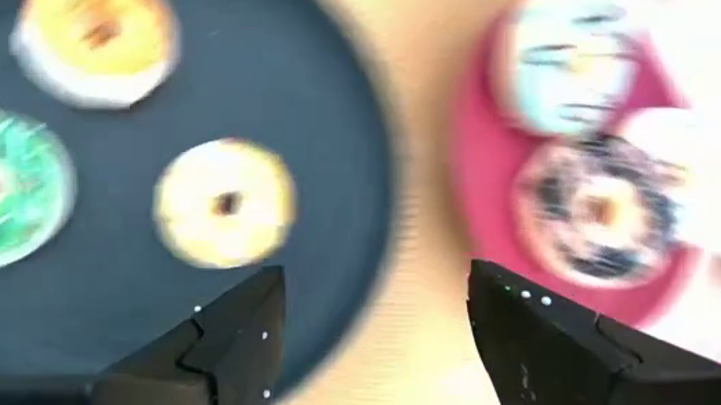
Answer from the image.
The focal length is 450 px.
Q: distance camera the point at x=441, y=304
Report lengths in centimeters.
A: The point at x=441, y=304 sits about 23.7 cm away.
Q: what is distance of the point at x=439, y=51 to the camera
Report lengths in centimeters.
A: It's about 25.6 cm away.
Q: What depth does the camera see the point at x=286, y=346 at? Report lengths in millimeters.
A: Its depth is about 179 mm.
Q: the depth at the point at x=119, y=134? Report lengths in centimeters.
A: I'd estimate 16.4 cm.
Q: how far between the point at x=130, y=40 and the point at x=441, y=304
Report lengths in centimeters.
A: 18.7 cm or so.
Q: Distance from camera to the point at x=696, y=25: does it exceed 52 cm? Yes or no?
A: No.
